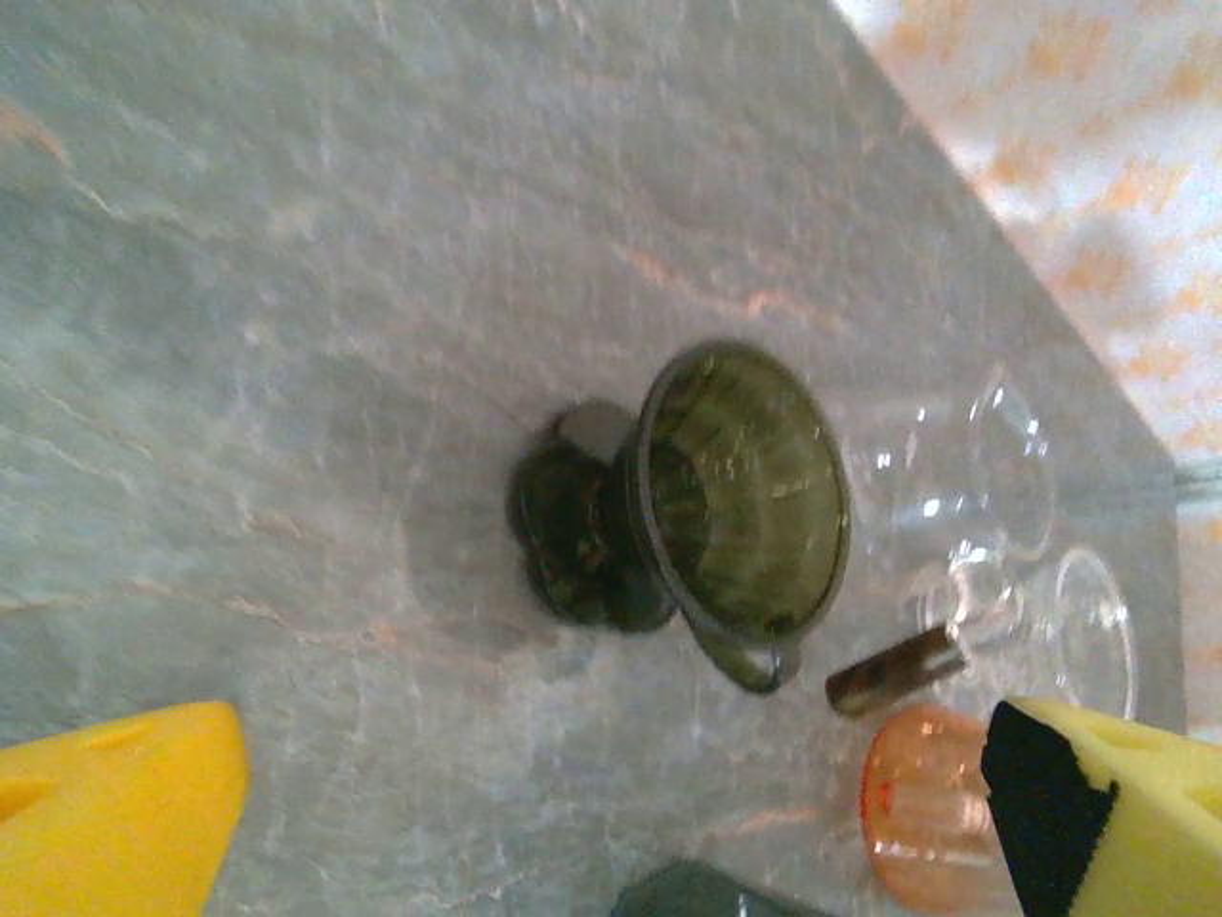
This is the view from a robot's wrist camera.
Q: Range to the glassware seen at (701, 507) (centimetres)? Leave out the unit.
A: 30.5
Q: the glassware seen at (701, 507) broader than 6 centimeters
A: Yes.
